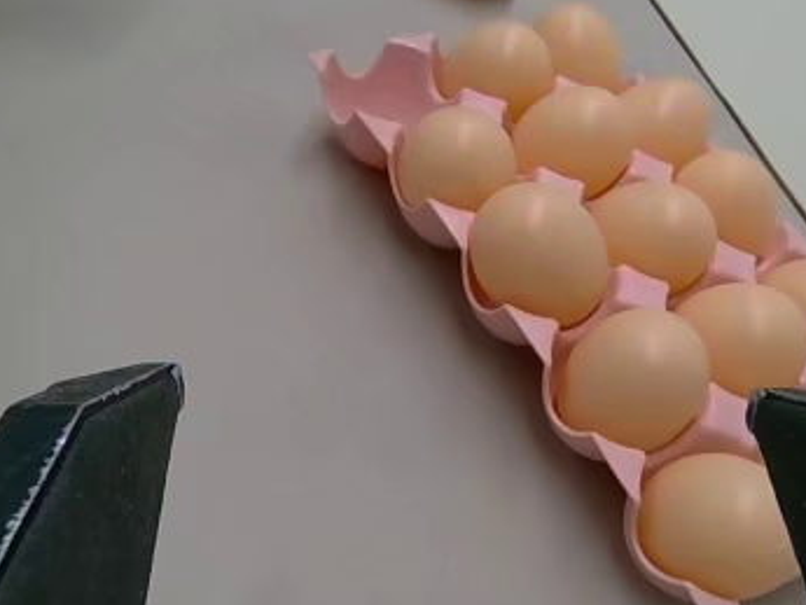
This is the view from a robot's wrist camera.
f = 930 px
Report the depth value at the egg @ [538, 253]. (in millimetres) It's roughly 268 millimetres from the lens.
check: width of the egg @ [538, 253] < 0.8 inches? no
